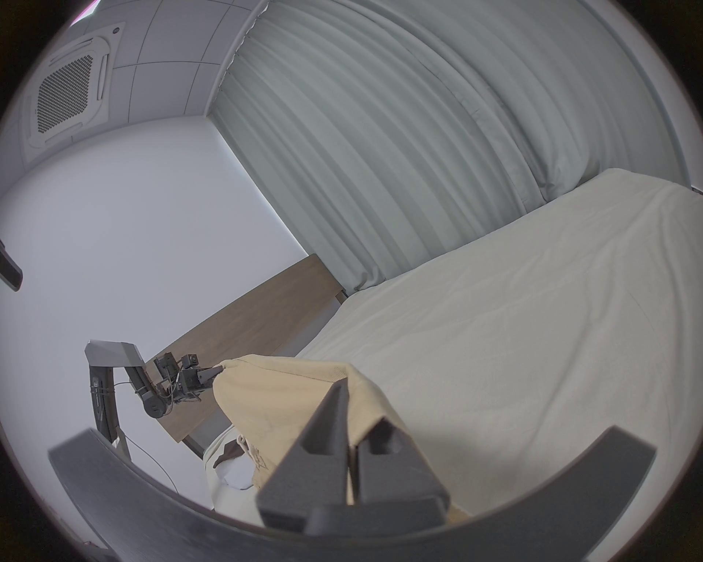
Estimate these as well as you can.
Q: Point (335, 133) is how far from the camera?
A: 101.4 centimeters, roughly.
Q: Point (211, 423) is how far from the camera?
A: 67.6 centimeters, roughly.
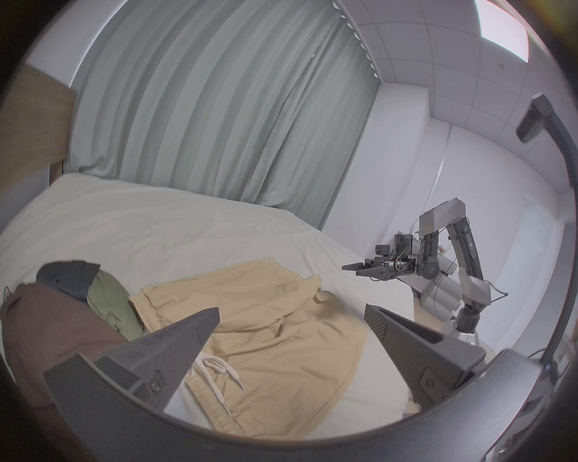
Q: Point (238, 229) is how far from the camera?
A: 74.9 centimeters, roughly.
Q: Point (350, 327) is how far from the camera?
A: 39.2 centimeters, roughly.
